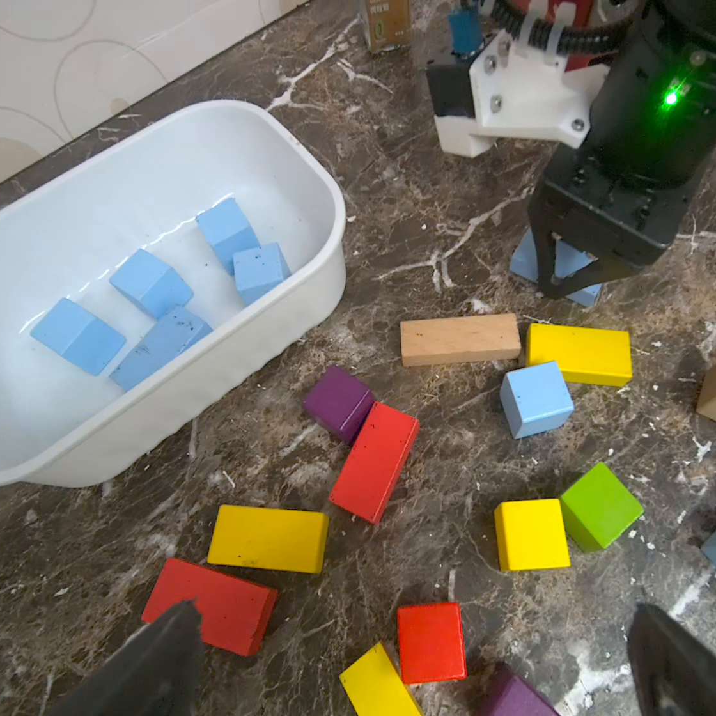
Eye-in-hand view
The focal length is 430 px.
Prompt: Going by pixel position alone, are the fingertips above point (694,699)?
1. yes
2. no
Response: 1

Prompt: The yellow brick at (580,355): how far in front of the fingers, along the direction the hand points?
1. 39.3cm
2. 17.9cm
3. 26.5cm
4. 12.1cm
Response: 2

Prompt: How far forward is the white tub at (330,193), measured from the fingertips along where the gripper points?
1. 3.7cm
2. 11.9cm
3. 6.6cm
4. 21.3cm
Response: 4

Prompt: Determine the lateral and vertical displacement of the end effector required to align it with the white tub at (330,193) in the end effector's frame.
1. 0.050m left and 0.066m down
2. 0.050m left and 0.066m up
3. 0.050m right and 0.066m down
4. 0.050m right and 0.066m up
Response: 2

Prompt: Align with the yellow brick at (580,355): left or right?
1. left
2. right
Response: 2

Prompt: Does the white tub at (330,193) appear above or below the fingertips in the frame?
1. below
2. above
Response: 2

